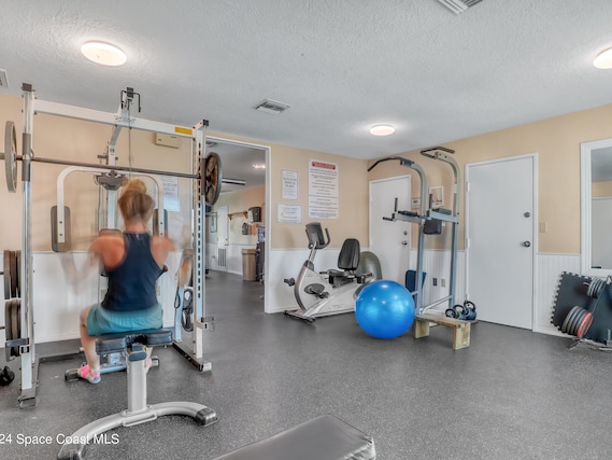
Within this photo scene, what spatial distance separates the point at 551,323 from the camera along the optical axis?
3866 millimetres

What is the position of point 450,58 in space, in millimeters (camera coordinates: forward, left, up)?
(2704, -1130, 1339)

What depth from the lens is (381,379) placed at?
263 centimetres

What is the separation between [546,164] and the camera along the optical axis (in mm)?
3968

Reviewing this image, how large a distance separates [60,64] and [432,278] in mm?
4917

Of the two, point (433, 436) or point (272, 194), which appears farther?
point (272, 194)

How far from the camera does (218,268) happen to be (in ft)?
37.4

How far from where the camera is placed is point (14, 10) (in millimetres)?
2203

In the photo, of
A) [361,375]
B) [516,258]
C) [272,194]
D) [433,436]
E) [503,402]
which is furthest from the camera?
[272,194]

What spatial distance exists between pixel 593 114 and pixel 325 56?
305cm

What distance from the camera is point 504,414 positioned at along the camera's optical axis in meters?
2.09

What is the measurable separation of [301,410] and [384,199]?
4.36m

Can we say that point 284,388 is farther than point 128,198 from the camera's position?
Yes

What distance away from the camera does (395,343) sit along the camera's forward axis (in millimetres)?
3567

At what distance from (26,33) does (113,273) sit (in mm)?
1867

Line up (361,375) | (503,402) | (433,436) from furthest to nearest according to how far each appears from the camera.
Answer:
(361,375) → (503,402) → (433,436)

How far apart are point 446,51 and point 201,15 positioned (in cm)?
176

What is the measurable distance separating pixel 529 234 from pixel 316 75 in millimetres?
3122

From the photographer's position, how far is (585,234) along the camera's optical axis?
3.67 meters

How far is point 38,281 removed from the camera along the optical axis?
3.63 metres

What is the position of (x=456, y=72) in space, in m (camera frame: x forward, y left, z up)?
(2.92, -1.28, 1.33)

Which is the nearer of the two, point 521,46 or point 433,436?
point 433,436

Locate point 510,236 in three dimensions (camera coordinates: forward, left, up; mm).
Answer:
(4285, -2552, -81)
